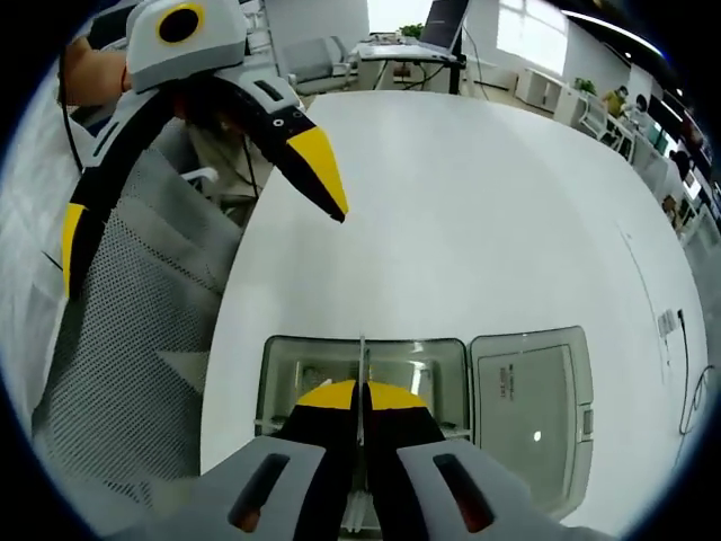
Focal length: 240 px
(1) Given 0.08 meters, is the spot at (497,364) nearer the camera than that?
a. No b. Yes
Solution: a
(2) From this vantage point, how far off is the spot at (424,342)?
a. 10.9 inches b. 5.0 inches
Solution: b
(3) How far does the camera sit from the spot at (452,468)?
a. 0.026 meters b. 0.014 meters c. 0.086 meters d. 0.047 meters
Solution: d
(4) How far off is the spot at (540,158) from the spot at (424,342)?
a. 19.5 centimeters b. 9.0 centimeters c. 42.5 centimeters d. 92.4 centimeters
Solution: c
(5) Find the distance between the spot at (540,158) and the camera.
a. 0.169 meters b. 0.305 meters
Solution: b
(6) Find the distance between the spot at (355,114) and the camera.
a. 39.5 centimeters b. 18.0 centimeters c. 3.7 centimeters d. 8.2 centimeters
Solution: a
